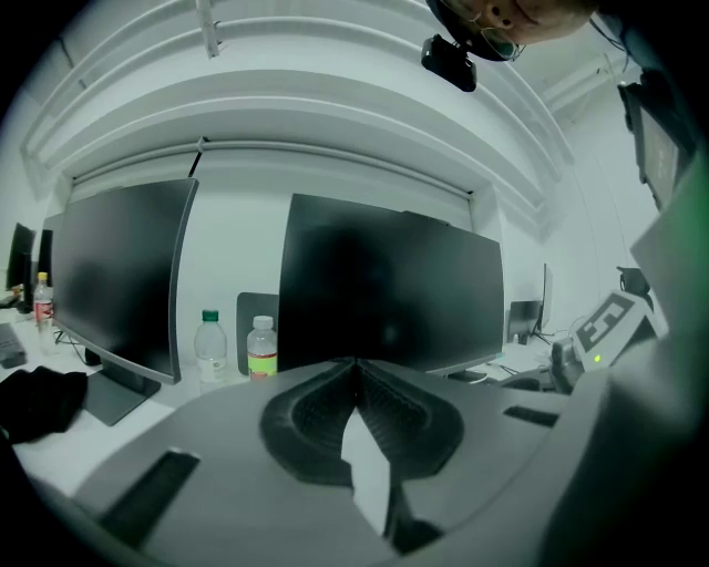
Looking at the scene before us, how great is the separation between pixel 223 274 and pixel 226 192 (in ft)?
1.28

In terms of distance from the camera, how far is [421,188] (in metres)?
0.90

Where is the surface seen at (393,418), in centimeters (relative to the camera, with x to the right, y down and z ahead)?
(1.8, 6.4, 6.4)

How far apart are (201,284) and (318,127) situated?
0.89m

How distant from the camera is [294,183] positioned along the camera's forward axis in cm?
70.3

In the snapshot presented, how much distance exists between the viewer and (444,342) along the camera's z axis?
0.29 metres

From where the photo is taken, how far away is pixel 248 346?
29.5 cm

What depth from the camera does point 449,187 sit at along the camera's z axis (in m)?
0.94

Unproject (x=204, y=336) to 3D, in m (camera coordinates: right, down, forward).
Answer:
(-0.270, 0.099, 0.231)

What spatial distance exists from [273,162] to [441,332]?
0.97 meters

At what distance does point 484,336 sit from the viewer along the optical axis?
0.33 meters

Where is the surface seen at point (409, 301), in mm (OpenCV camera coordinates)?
(93, 36, 280)

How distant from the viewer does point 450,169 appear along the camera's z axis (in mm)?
828

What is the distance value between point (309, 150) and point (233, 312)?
33.64 inches

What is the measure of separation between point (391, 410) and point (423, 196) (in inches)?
42.86

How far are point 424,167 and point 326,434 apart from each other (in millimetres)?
1169

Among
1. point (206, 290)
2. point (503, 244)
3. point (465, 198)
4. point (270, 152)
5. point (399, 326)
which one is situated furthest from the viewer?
point (465, 198)

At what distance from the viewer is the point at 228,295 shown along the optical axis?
60.5 cm

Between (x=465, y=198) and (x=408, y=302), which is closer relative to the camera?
(x=408, y=302)

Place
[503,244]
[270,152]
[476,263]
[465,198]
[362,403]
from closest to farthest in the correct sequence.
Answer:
[362,403] < [476,263] < [270,152] < [503,244] < [465,198]

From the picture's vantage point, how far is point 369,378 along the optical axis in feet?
0.29

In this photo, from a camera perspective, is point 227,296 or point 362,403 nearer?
point 362,403

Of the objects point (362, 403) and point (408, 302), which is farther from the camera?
point (408, 302)
